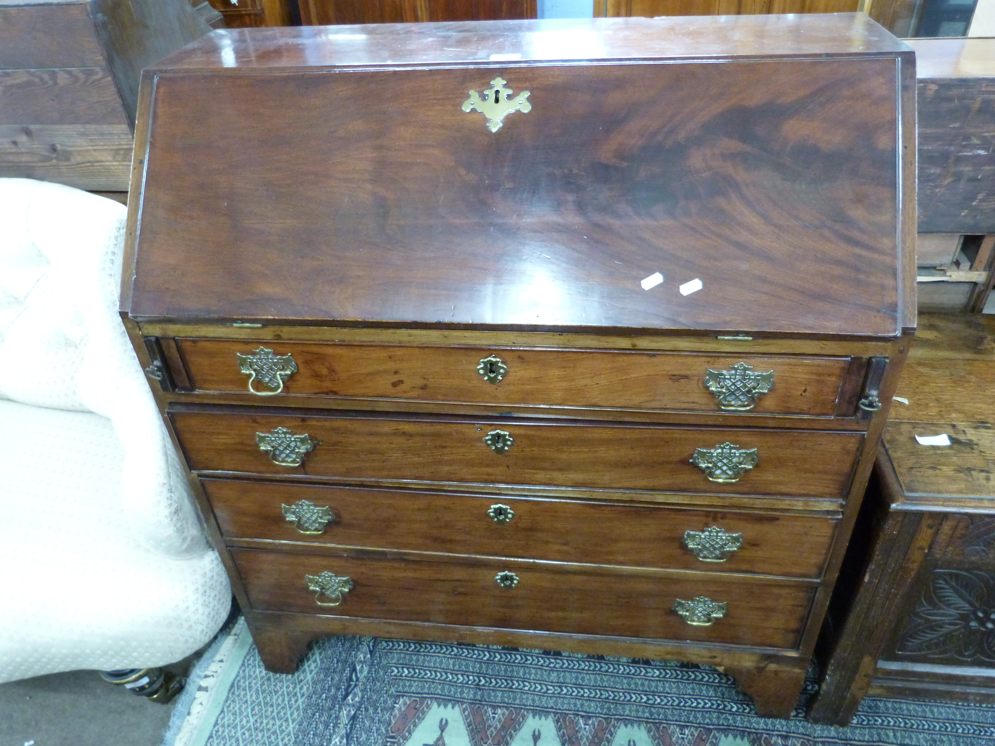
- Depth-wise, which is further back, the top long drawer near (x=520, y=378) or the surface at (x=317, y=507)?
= surface at (x=317, y=507)
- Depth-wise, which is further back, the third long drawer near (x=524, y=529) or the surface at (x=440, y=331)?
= third long drawer near (x=524, y=529)
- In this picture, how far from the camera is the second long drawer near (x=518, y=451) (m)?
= 1.241
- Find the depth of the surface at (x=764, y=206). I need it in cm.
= 110.9
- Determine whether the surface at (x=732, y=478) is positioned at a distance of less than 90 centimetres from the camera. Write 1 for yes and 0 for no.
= 0
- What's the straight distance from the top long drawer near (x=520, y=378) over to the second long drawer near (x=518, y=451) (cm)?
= 12.8
